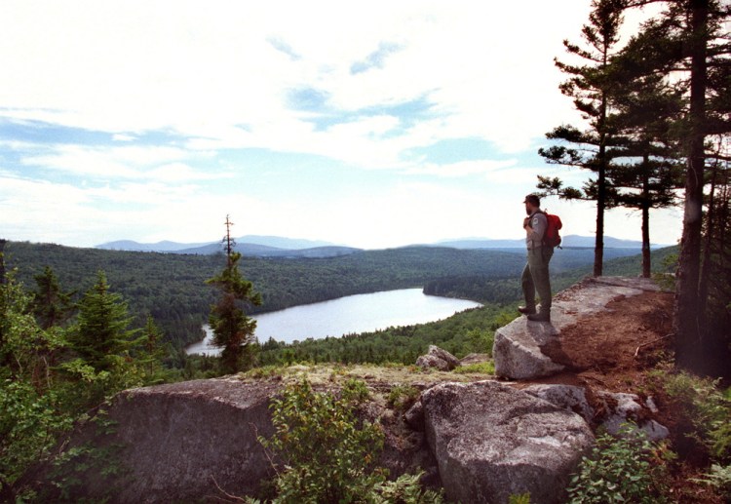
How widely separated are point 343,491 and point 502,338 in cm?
536

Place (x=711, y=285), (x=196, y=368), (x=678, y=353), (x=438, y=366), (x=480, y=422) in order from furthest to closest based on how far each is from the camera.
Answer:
(x=196, y=368), (x=438, y=366), (x=711, y=285), (x=678, y=353), (x=480, y=422)

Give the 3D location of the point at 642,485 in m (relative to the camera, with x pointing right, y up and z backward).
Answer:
(3.22, -2.72, -4.44)

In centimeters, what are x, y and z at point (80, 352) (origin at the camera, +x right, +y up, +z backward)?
(-1767, -622, -2369)

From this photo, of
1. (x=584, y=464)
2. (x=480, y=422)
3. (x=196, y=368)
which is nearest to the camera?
(x=584, y=464)

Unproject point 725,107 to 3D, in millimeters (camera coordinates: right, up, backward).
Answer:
(6765, 2710, -7180)

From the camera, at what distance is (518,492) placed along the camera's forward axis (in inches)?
201

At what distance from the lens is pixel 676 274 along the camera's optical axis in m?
8.20

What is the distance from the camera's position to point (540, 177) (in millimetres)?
18797

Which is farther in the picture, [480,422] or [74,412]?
[74,412]

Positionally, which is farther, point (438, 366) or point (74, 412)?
point (438, 366)

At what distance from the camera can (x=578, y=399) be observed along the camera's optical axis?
261 inches

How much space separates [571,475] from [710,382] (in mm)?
3861

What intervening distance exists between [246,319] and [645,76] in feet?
83.3

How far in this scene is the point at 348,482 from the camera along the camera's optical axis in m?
4.93

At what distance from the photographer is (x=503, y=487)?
5.21 m

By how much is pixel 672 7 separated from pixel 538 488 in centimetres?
1009

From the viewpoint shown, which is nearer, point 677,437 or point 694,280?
point 677,437

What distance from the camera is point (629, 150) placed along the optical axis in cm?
1681

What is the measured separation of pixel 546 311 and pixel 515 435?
4.56m

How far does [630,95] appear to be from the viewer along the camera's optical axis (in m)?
8.99

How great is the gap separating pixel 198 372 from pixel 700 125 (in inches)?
2376

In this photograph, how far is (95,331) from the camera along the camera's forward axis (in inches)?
931
